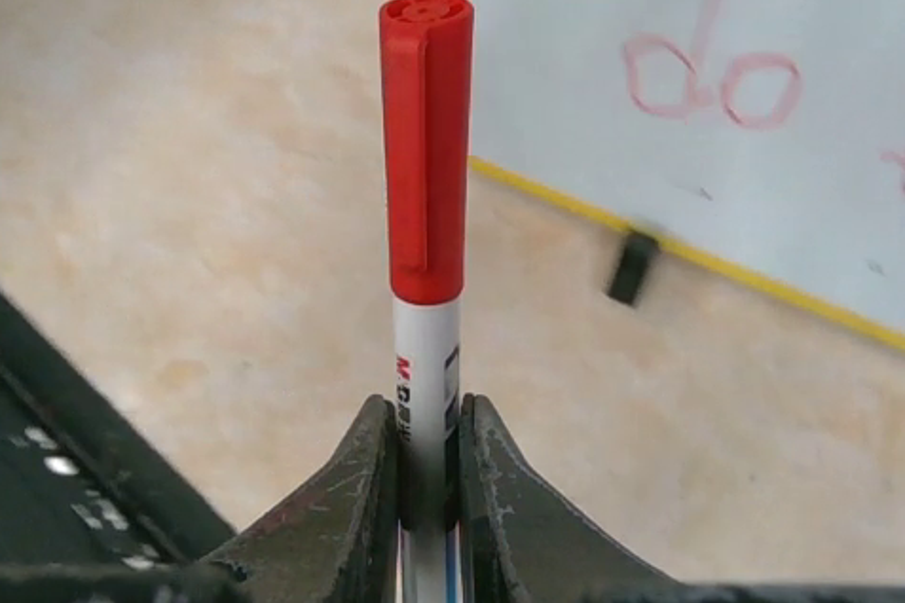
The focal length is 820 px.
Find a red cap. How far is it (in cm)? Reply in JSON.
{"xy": [425, 21], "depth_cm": 10.1}
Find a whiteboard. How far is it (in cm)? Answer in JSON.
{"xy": [862, 55], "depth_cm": 24.1}
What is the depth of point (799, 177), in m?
0.27
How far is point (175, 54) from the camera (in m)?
0.39
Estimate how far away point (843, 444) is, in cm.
31.8
